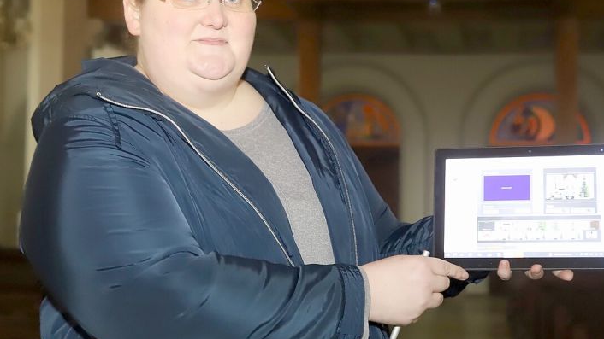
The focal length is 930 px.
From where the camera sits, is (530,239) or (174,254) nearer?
(174,254)

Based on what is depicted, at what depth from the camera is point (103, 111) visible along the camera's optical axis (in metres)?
1.37

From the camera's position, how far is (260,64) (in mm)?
13525

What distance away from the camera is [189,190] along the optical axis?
1.40 meters

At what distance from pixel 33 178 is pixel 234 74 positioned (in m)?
0.40

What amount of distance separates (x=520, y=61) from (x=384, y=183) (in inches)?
112

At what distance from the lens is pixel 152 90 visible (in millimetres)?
1496

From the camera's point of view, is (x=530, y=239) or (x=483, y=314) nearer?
(x=530, y=239)

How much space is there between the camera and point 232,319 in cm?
128

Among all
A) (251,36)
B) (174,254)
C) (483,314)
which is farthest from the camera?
(483,314)

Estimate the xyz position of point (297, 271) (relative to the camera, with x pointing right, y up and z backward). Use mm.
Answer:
(-7, -147, -1342)

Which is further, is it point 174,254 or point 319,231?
point 319,231

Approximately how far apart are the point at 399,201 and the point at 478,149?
1270 centimetres

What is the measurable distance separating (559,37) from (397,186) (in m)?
6.15

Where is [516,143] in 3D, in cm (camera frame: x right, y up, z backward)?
(317, 39, -1375)

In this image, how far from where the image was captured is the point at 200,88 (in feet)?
5.10

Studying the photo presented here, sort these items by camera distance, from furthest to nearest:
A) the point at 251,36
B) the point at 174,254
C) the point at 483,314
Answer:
1. the point at 483,314
2. the point at 251,36
3. the point at 174,254

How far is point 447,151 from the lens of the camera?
189 cm

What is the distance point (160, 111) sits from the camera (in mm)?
1419

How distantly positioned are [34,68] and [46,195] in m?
7.61

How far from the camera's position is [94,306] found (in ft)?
4.19

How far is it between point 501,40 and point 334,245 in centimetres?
1188

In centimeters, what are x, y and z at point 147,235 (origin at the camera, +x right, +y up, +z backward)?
(-21, -9, -128)
